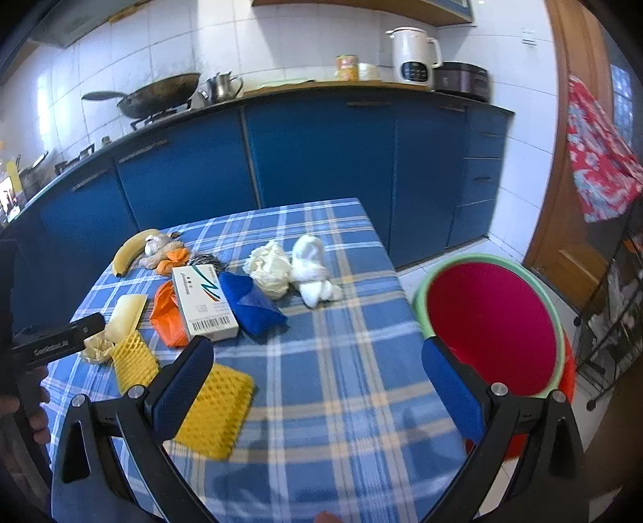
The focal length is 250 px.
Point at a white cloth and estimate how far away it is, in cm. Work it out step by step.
Position in the image: (309, 273)
Edge pixels: (298, 238), (321, 299)
Size in pixels = √((321 - 298)² + (299 - 238)²) = 65 px
True size ≈ 7.0 cm
Distance from the camera = focal length × true size / size in pixels = 250 × 7.0 / 65 = 26.9 cm
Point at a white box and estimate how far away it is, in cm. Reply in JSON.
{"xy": [204, 307], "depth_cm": 22.0}
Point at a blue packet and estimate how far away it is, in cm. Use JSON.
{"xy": [255, 311], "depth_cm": 22.6}
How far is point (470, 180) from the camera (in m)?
0.942
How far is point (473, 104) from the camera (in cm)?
71.0
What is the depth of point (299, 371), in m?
0.206
